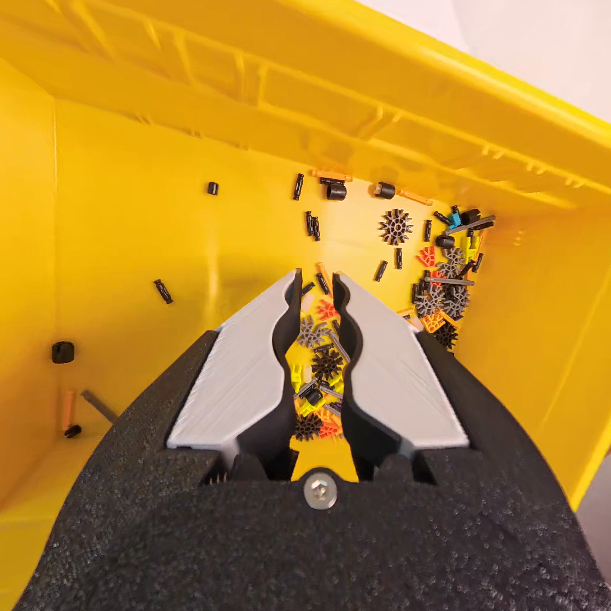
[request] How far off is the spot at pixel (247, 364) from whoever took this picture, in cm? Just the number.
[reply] 8.5
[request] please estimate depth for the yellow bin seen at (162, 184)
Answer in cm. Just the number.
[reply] 15.6
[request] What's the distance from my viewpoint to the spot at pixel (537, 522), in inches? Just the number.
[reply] 1.9
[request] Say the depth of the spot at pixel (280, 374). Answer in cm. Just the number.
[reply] 8.1
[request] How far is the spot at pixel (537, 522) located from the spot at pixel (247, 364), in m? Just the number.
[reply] 0.072
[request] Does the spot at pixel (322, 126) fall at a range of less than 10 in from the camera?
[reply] Yep
